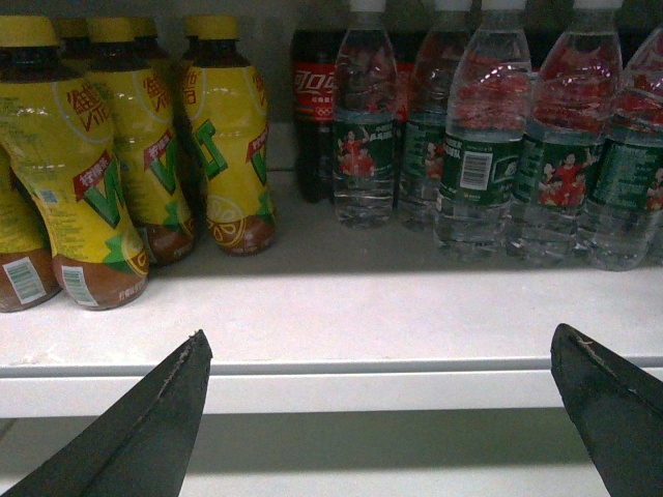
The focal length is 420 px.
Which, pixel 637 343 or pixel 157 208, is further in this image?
pixel 157 208

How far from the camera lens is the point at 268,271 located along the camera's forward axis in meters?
0.385

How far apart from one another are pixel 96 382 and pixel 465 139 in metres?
0.326

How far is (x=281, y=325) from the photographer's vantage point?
0.321 m

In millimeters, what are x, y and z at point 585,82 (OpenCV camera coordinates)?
(183, -133, 314)

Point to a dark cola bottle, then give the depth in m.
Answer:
(312, 93), 0.442 m

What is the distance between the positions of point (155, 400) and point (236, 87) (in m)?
0.302

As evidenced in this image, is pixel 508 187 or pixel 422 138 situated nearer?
pixel 508 187

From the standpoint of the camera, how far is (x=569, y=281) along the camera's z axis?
0.373 meters

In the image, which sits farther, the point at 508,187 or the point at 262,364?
the point at 508,187

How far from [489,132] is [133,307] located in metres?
0.318

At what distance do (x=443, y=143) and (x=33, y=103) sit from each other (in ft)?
0.970

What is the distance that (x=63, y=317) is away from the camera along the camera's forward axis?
12.67 inches

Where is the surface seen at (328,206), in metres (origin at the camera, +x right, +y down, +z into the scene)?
(-0.016, -0.063, 0.509)

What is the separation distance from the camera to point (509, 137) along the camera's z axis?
13.33 inches

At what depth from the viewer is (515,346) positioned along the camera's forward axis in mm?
303

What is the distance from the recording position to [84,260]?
0.305 m

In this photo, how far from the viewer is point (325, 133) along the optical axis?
45.8 centimetres
